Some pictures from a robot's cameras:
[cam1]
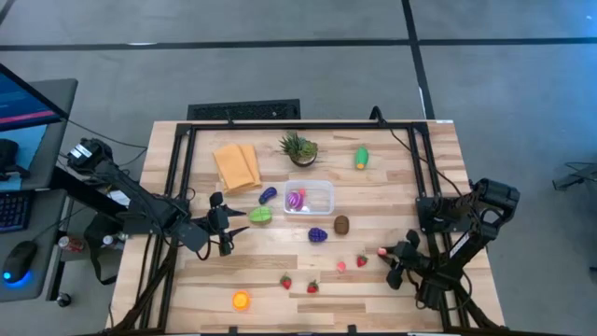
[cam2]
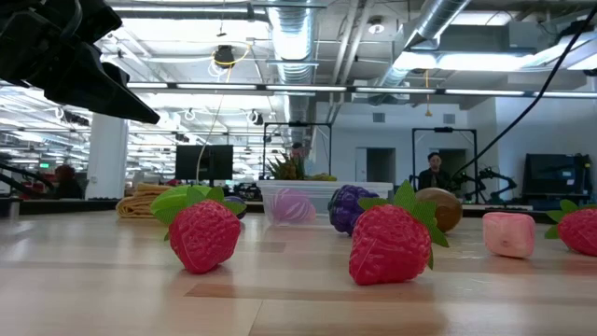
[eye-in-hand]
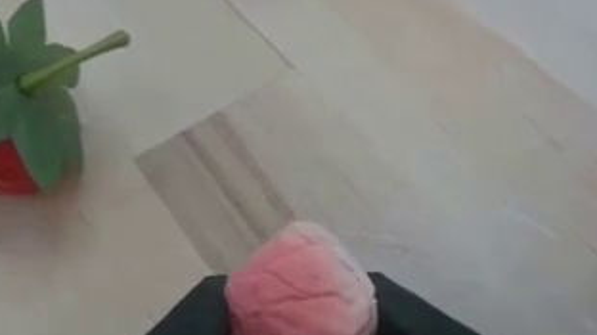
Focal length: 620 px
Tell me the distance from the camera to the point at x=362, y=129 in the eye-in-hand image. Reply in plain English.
About 13.9 cm.
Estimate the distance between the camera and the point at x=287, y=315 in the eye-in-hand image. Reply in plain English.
Around 8.8 cm.
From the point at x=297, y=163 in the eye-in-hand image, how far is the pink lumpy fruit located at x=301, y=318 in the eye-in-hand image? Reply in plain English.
Somewhere around 5.1 cm.
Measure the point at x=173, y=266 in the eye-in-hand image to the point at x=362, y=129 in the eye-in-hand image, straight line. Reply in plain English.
Looks like 5.1 cm.
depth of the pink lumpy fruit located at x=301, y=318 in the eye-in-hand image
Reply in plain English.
Depth: 8.8 cm.
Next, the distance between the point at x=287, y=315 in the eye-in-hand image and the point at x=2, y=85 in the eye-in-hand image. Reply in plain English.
approx 7.2 cm
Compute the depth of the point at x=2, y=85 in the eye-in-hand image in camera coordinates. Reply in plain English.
11.5 cm, roughly.
